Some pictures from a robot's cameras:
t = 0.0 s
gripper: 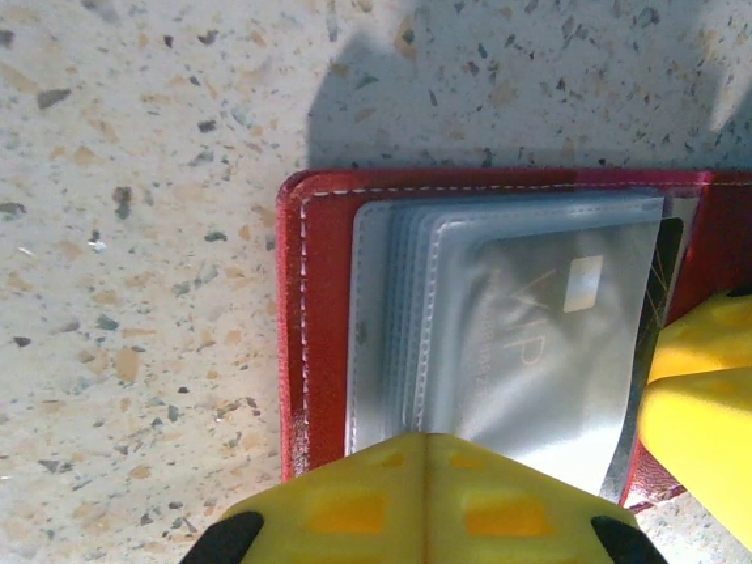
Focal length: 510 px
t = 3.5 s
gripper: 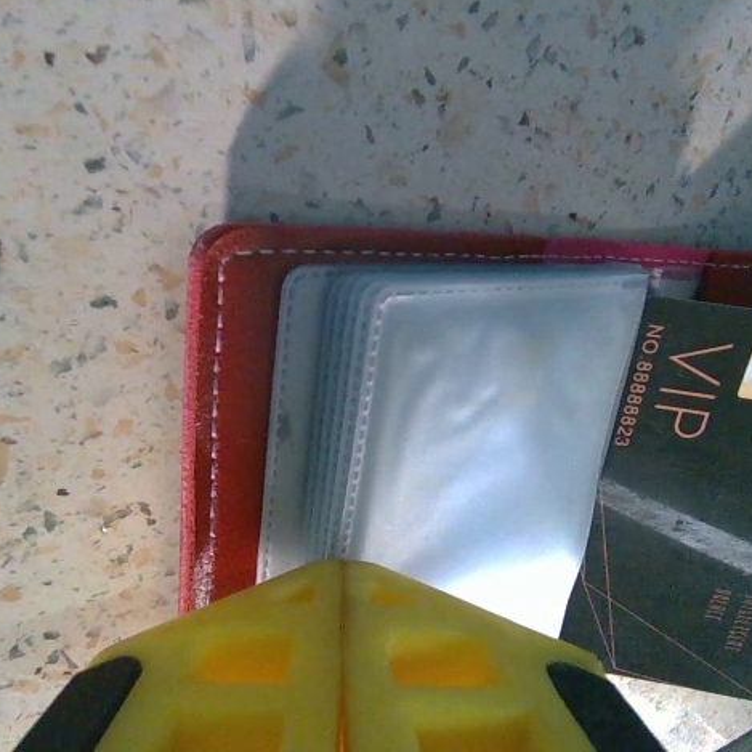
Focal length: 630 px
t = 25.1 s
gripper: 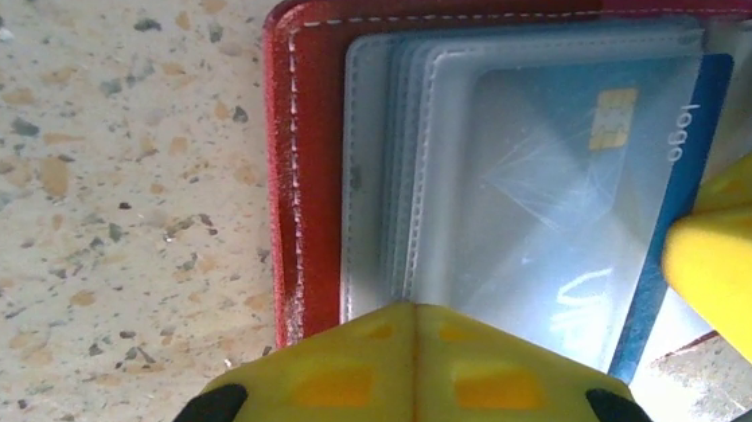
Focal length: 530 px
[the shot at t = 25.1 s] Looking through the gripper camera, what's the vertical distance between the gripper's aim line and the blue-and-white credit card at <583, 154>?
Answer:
1.1 in up.
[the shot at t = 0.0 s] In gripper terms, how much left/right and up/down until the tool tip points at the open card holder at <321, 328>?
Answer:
Translate 0.7 in to the left and 1.1 in up.
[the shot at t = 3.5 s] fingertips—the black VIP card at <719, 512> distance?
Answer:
3.0 in, roughly.
